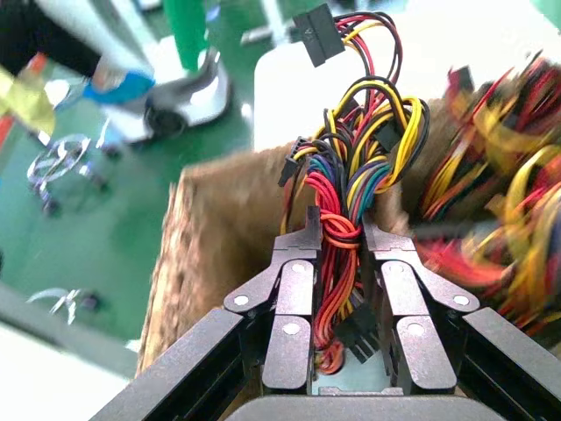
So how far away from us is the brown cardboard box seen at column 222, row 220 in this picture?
0.274m.
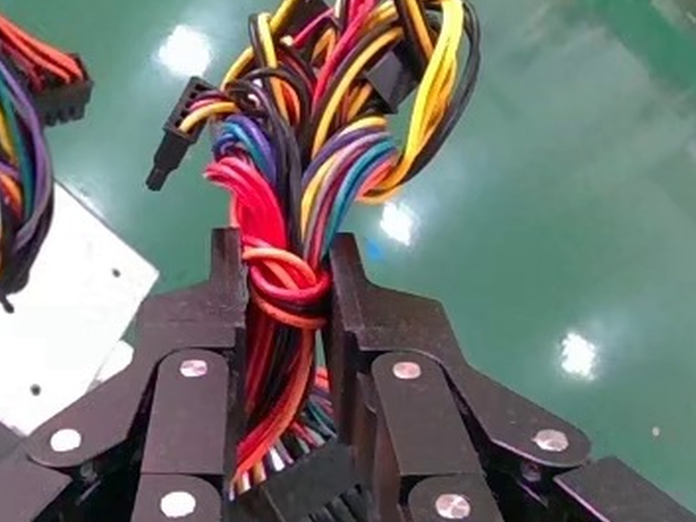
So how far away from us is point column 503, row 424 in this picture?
0.106m.
